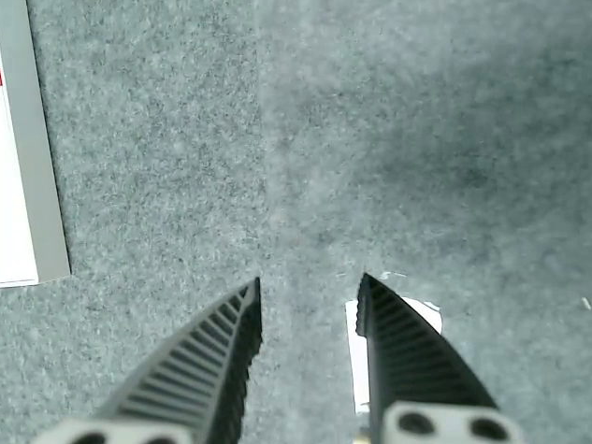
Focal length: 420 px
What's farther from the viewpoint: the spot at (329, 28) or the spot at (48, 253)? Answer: spot at (48, 253)
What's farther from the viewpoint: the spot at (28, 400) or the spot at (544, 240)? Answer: spot at (28, 400)
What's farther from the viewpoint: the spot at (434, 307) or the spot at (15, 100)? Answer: spot at (15, 100)
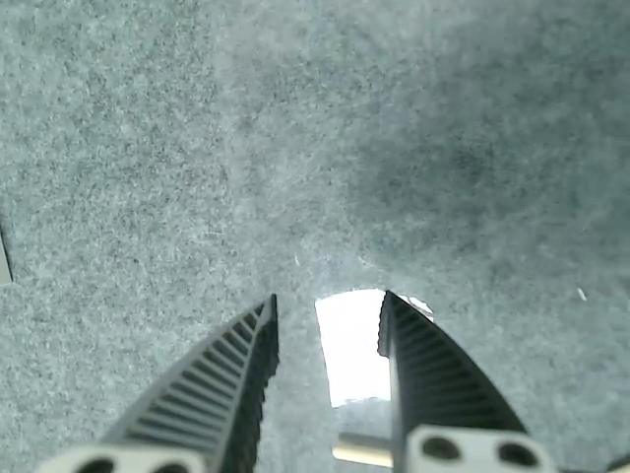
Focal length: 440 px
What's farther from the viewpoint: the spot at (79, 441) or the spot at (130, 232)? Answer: spot at (79, 441)
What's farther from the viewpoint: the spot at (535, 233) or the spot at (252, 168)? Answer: spot at (252, 168)
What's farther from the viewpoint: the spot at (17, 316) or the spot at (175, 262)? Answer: spot at (17, 316)
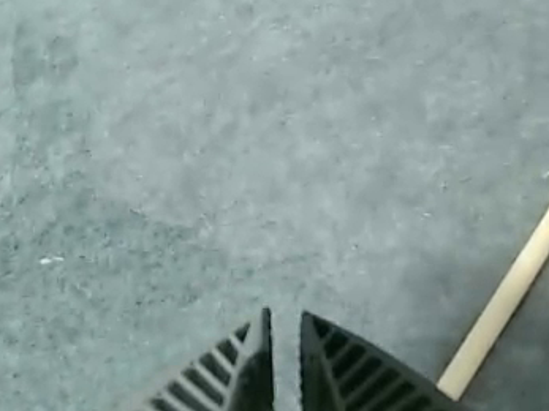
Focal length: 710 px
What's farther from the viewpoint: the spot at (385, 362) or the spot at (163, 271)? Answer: spot at (163, 271)
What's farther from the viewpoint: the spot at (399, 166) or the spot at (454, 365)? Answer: spot at (399, 166)
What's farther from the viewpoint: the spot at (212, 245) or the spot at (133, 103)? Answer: spot at (133, 103)
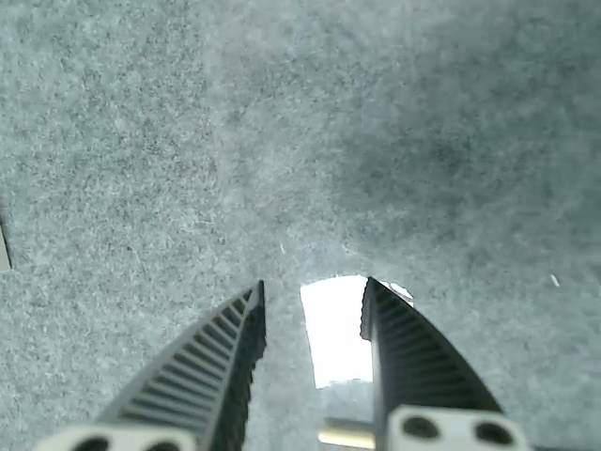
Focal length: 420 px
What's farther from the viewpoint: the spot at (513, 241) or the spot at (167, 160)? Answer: spot at (167, 160)
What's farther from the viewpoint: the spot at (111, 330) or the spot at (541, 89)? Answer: spot at (111, 330)
